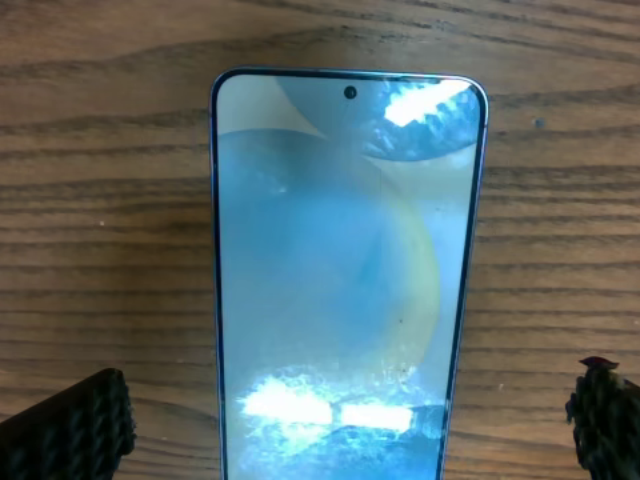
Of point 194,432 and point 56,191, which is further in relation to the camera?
point 194,432

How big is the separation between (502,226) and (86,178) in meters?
0.127

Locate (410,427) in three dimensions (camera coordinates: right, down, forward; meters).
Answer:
(0.031, 0.065, 0.148)

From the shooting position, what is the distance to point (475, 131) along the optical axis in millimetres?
124

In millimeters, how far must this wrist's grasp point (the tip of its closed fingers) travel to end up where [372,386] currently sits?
52

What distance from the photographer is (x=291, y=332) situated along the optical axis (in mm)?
138

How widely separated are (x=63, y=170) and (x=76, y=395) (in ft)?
0.269

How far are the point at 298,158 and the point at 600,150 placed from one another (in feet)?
0.299

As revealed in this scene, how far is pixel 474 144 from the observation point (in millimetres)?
126

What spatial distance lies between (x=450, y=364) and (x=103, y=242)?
0.118 m

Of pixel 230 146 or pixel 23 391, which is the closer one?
pixel 230 146

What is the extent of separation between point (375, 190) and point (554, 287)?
68 mm

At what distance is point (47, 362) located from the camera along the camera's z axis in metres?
0.146

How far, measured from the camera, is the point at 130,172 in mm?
130

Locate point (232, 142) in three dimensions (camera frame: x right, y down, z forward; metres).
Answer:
(-0.024, -0.028, 0.123)

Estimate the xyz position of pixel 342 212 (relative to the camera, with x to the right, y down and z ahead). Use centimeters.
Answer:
(0.7, -0.8, 12.8)

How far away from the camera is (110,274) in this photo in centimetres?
13.8

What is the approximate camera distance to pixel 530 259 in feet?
0.444

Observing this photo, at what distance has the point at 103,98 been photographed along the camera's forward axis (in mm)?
125

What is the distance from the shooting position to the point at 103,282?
0.456 ft

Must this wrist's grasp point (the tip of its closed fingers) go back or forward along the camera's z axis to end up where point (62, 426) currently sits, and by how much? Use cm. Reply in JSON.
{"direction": "back", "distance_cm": 2.9}

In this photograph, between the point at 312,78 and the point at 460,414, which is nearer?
the point at 312,78

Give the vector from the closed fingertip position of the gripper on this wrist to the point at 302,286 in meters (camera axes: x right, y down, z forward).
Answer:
(-0.009, -0.020, 0.038)

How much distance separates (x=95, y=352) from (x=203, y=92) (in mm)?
91

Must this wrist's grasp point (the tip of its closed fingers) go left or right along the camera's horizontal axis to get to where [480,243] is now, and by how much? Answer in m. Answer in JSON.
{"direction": "right", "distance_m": 0.047}
